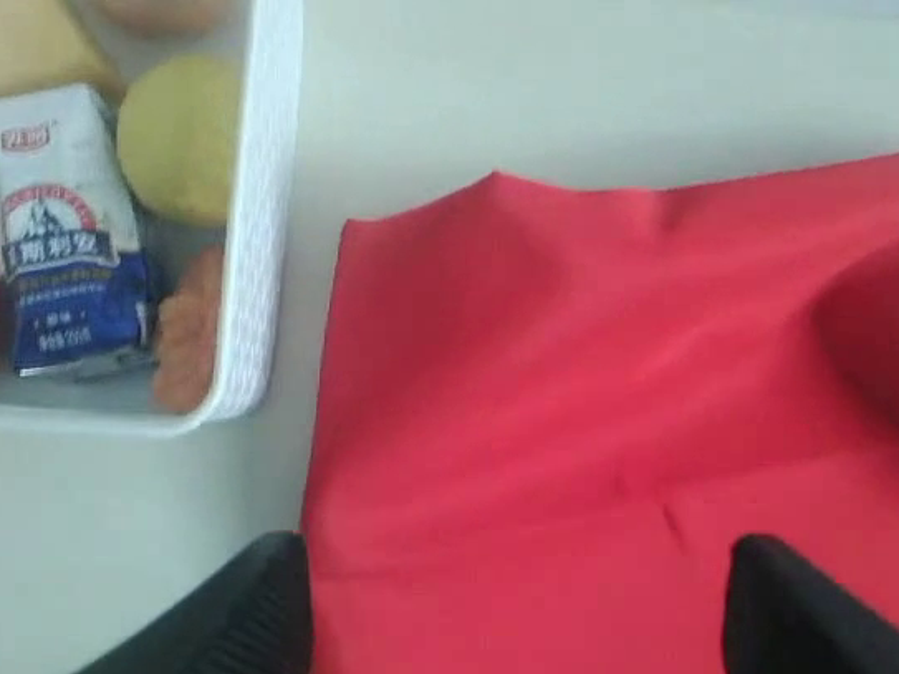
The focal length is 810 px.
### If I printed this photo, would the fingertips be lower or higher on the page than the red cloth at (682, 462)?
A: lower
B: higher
A

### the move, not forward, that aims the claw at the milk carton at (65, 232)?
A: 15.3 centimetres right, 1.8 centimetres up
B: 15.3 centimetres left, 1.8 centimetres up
B

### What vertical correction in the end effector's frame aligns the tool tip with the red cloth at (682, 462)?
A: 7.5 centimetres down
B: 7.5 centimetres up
A

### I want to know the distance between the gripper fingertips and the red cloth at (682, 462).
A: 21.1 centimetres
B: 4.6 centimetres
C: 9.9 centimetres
A

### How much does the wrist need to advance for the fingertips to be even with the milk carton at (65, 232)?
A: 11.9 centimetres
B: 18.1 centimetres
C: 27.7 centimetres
B

